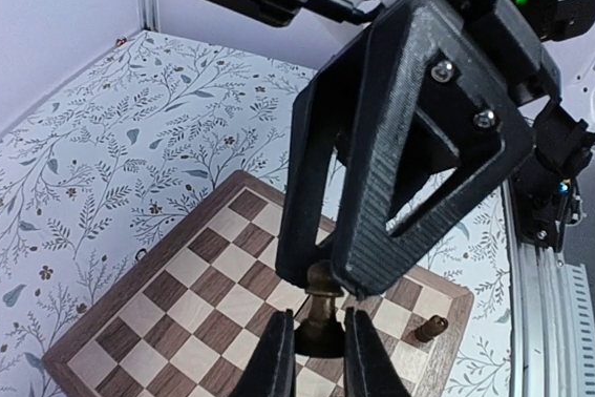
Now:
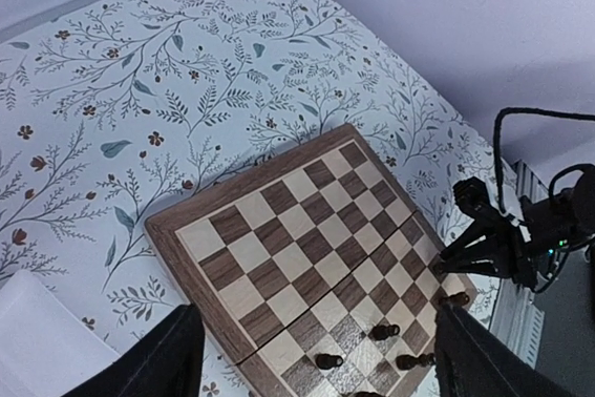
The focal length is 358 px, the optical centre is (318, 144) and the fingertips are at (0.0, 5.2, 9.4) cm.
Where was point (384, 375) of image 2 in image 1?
out of view
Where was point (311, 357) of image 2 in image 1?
out of view
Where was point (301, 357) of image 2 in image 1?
out of view
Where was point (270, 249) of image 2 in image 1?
[165, 353]
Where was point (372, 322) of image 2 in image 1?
out of view
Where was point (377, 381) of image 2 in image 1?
out of view
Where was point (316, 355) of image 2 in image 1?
out of view
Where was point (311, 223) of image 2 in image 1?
[208, 306]
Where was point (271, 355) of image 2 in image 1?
out of view
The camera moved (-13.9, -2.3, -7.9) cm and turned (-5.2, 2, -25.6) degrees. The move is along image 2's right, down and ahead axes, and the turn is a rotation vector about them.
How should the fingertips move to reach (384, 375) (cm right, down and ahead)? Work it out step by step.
Match in image 1: out of view, so can't triangulate
Depth ~ 29.2 cm
Right of the camera ~ 6.4 cm
Down from the camera ~ 22.3 cm
Offset = (right, down, depth) - fingertips = (6.4, 22.3, 29.2) - (0.0, 5.2, 9.4) = (6.4, 17.1, 19.8) cm
If I closed now, would that point be between the fingertips? no
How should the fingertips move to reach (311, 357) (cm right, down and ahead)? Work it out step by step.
Match in image 1: out of view, so can't triangulate
Depth ~ 27.4 cm
Right of the camera ~ -0.6 cm
Down from the camera ~ 18.5 cm
Offset = (right, down, depth) - fingertips = (-0.6, 18.5, 27.4) - (0.0, 5.2, 9.4) = (-0.6, 13.3, 18.0) cm
If I closed now, would that point be between the fingertips? no
